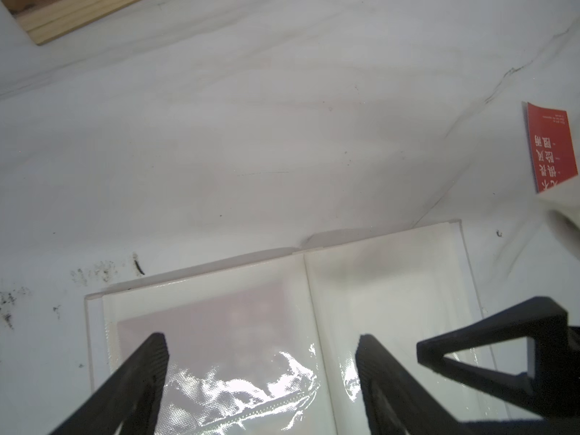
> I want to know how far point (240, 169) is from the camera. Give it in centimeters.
about 24.6 cm
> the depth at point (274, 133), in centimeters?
about 26.2 cm
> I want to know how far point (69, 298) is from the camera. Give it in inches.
about 7.4 in
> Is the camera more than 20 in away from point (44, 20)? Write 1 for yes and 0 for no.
0
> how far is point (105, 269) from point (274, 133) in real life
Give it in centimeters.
about 20.2 cm
